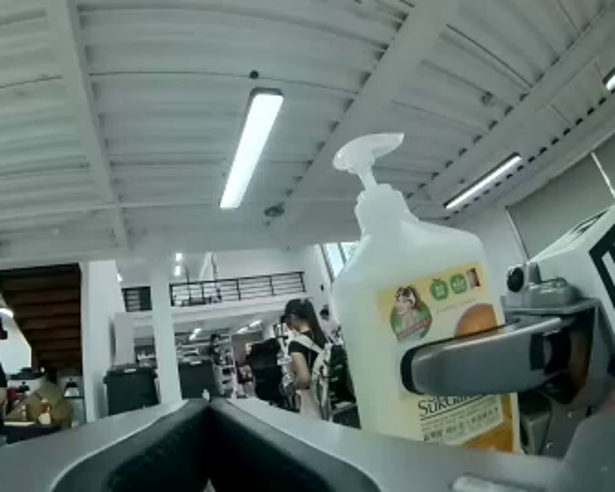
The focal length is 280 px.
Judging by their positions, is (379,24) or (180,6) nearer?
(180,6)

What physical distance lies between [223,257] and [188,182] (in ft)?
8.449

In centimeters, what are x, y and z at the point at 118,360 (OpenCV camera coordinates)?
(-258.0, 166.9, 308.6)

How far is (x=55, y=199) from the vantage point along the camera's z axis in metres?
1.749

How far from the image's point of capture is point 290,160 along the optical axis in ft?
8.121

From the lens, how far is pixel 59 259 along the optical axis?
218.3 centimetres

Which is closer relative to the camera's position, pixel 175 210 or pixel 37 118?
pixel 37 118

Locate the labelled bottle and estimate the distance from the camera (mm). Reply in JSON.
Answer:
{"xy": [413, 318], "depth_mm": 185}

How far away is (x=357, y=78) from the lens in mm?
1830

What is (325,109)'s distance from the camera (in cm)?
202.0

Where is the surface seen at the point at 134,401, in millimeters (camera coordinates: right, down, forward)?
(-1673, 1638, 2207)

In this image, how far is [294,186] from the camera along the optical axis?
289.9 cm

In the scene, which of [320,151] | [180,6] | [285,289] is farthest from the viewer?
[285,289]

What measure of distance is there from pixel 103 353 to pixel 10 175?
239.1cm

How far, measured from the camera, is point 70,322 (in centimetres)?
286.6

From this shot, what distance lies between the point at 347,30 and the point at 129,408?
3645 mm

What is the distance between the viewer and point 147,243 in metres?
2.720

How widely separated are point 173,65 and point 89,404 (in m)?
3.183
